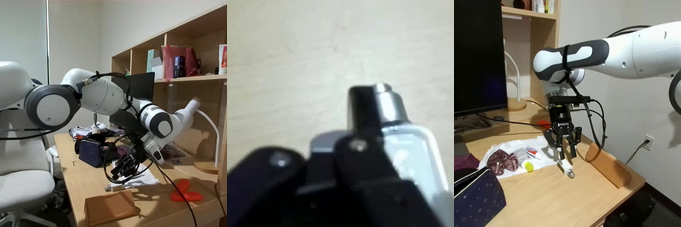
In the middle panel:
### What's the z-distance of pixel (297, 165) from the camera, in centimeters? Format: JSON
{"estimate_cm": 11.8}

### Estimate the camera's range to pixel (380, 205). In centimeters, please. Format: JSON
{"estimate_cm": 9.9}

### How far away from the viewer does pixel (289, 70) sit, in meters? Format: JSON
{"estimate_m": 0.241}

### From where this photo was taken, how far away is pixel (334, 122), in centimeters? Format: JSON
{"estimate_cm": 23.3}

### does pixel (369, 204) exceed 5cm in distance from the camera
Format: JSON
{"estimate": true}

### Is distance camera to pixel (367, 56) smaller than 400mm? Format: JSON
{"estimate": true}

